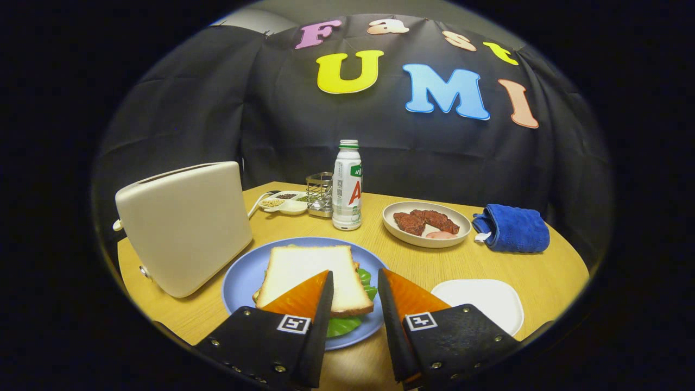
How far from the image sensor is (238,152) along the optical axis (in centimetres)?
79.3

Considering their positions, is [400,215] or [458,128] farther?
[458,128]

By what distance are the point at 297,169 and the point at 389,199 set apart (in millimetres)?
439

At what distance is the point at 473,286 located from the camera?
0.173m

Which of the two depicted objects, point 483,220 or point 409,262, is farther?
point 483,220

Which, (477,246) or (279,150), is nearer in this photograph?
(477,246)

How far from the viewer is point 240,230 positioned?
23.5 cm

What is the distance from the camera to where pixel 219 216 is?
0.617ft

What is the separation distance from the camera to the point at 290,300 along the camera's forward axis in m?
0.089

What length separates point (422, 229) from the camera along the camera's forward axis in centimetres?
34.1

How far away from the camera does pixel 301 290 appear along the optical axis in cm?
10.4

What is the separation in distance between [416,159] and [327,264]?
1.940ft

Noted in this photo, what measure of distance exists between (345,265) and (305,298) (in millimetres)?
78

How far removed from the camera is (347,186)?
0.337m

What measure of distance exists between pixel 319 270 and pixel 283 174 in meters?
0.732

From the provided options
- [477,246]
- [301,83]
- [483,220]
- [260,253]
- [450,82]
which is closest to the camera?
[260,253]

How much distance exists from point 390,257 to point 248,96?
1.105 m

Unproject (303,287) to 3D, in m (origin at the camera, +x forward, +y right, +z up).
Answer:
(0.109, -0.036, -0.075)

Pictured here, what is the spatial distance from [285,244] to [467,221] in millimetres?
378

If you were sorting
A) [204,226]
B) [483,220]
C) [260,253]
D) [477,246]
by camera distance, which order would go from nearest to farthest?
[204,226]
[260,253]
[477,246]
[483,220]

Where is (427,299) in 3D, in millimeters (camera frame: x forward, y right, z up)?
(84, 47, -73)

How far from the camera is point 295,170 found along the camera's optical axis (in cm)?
76.8

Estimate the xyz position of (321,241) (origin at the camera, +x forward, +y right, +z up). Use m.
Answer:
(0.265, -0.049, -0.077)
